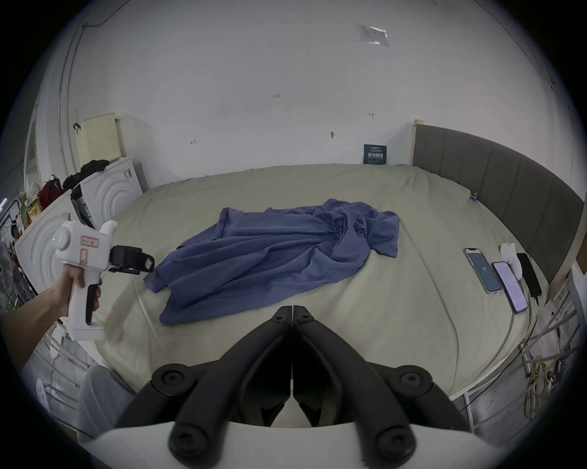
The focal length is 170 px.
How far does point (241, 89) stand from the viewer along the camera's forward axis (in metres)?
0.84

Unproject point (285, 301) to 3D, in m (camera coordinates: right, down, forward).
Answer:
(-0.013, 0.113, 0.277)

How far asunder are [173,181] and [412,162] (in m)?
1.89

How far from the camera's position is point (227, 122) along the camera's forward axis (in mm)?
971

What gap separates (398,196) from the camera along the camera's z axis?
55.3 cm

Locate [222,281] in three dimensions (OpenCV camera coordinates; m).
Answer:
(-0.129, 0.085, 0.291)

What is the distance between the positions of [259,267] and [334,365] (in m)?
0.29

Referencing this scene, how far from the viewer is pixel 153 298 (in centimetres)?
27.5

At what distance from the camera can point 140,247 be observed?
0.43 m

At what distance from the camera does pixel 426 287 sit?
0.26 m

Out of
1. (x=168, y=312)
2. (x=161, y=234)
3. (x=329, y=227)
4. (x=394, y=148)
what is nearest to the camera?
(x=168, y=312)

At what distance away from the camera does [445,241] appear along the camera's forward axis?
341mm

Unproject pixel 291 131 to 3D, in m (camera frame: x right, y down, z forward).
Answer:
(-0.015, -0.678, 1.015)

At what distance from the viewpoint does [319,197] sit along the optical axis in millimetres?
586

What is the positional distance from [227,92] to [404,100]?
48.02 inches

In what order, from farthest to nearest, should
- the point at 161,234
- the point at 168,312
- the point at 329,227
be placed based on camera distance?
the point at 161,234
the point at 329,227
the point at 168,312

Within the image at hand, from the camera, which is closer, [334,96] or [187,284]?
[187,284]

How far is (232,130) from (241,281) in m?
1.11

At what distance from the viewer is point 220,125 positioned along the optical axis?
976 millimetres

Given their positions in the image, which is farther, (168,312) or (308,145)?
(308,145)

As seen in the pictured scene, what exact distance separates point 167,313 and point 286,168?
2.988 ft

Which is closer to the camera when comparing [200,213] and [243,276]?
[243,276]

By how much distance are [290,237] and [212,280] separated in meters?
0.19
